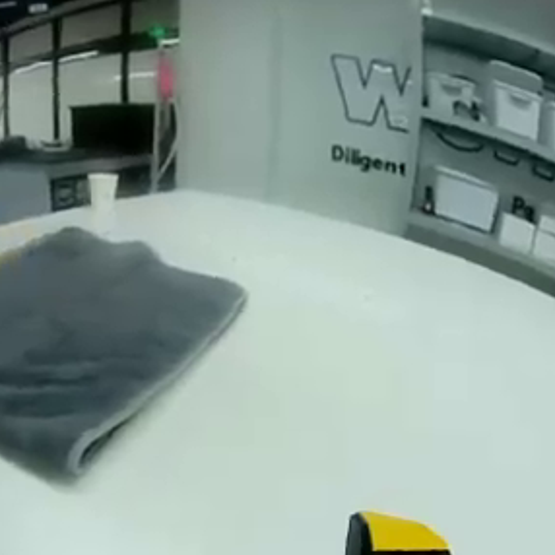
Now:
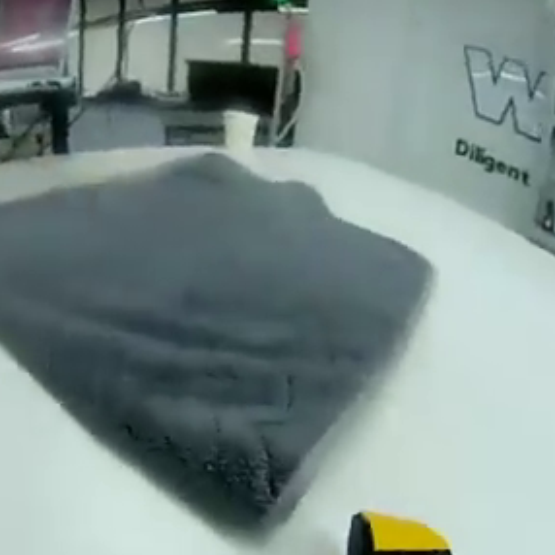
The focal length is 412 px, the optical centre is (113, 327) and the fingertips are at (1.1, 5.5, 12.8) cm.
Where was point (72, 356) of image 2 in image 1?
out of view
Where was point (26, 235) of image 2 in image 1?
out of view
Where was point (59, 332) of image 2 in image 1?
out of view
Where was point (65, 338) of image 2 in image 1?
out of view
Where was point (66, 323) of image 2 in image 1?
out of view
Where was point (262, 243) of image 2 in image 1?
[94, 306]
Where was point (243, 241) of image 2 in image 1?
[79, 307]
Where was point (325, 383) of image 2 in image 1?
[102, 397]
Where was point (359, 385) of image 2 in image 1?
[133, 393]
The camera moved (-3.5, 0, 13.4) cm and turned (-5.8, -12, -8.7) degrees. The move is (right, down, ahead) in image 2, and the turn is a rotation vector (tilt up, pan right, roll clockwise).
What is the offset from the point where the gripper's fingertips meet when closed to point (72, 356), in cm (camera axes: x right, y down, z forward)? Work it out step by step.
Match in image 1: out of view, so can't triangulate
Depth ~ 18.0 cm
Right of the camera = (x - centre x) * depth / focal length = (72 - 113) * 18.0 / 412 = -1.8 cm
Down from the camera = (y - centre y) * depth / focal length = (356 - 327) * 18.0 / 412 = 1.3 cm
From the fingertips = (right, down, depth) - fingertips = (-1.8, 1.3, 18.0) - (1.1, 5.5, 12.8) = (-2.9, -4.2, 5.2) cm
Would the fingertips close on that exact spot? no
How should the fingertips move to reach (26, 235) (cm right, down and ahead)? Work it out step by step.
Match in image 1: out of view, so can't triangulate
Depth ~ 28.9 cm
Right of the camera ~ -6.4 cm
Down from the camera ~ -6.6 cm
From the fingertips = (right, down, depth) - fingertips = (-6.4, -6.6, 28.9) - (1.1, 5.5, 12.8) = (-7.5, -12.1, 16.1) cm
Would the fingertips close on that exact spot? no
